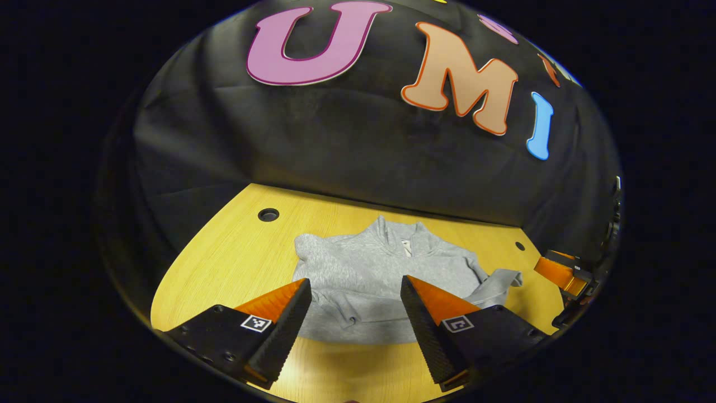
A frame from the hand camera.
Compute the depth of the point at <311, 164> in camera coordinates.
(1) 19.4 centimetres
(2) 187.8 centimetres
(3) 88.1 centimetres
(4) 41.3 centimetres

4

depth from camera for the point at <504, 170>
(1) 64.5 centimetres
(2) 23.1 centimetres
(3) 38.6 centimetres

3

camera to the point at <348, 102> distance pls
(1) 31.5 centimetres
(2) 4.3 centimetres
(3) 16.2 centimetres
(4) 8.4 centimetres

1

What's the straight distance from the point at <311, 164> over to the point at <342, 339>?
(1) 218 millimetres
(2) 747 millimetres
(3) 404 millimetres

3

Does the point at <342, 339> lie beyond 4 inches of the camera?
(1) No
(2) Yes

2

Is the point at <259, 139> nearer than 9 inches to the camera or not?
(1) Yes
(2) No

2

